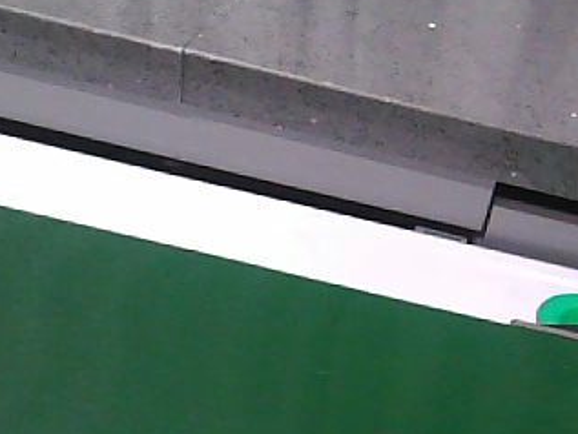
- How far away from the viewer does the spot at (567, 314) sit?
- 525 millimetres
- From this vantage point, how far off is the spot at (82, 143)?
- 670 millimetres
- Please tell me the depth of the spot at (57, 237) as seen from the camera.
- 457 millimetres
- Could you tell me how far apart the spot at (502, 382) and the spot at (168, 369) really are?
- 150 millimetres
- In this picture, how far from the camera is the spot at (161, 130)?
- 649 millimetres
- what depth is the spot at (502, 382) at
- 403 millimetres
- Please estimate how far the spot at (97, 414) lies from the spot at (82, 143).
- 344 millimetres
